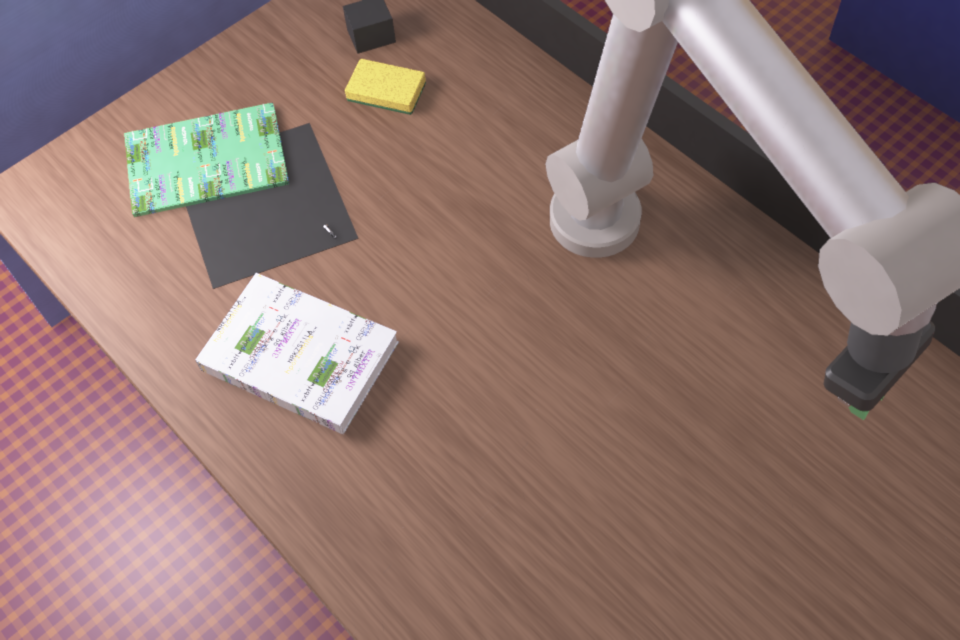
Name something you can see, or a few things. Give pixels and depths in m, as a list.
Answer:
- book [298,352]: 1.538 m
- box [369,24]: 1.822 m

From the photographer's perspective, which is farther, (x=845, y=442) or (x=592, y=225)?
(x=592, y=225)

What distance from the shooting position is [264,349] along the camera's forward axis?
1.543 m

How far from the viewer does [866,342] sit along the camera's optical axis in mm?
1112

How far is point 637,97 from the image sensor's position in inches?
51.96

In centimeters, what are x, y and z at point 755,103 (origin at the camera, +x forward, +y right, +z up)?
(107.2, 27.0, 21.2)

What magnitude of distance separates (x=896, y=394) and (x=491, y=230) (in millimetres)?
626

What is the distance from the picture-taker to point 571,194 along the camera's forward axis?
1.544 m

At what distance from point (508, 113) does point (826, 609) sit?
903mm

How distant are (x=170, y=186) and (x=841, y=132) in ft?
3.523

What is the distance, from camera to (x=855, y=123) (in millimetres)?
2526

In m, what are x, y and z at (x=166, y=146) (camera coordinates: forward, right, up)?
(1.764, -0.505, 0.280)

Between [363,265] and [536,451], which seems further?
[363,265]

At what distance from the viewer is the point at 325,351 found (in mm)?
1538

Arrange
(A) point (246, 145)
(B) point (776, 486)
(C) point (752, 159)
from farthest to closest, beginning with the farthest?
(A) point (246, 145) > (C) point (752, 159) > (B) point (776, 486)

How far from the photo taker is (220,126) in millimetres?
1781

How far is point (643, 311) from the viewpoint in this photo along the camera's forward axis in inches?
62.43

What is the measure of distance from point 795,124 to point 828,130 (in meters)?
0.031
